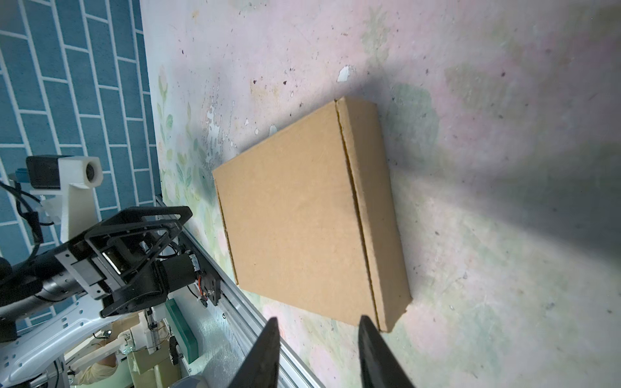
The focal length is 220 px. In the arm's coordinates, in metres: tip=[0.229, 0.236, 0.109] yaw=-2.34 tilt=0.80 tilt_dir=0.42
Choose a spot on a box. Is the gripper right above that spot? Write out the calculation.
Box: at (307, 206)
Spot straight below the gripper: (380, 274)
Gap right in the image ≈ -0.055 m
Gap up in the image ≈ 0.034 m
Image right, in the arm's axes = (cos(yaw), sin(yaw)) = (cos(-2.34), sin(-2.34)) = (-0.696, -0.718)
Image up, in the arm's axes = (-sin(yaw), cos(yaw)) = (0.718, -0.696)
Move = gap right × image right + gap up × image up = -0.055 × (-0.696, -0.718) + 0.034 × (0.718, -0.696) = (0.063, 0.016) m
Goal = tip + move = (0.229, 0.236) + (0.063, 0.016) = (0.292, 0.252) m
Distance to move = √(0.063² + 0.016²) = 0.065 m
Lined up (within 0.02 m)? 0.065 ≥ 0.02, so no
